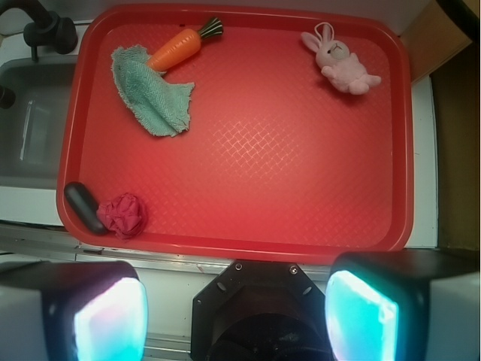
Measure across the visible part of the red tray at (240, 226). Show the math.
True size ≈ 41.0 cm
Opposite edges: (67, 119), (411, 145)
Size in pixels = sqrt((411 - 67)^2 + (145 - 119)^2) = 345 px
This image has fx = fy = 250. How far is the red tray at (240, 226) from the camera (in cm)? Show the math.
Depth = focal length * true size / size in pixels = 250 * 41.0 / 345 = 29.7 cm
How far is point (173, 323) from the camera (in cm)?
27.9
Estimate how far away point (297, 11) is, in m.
0.295
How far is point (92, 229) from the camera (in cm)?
26.6
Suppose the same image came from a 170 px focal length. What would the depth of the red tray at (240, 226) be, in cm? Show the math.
Depth = focal length * true size / size in pixels = 170 * 41.0 / 345 = 20.2 cm
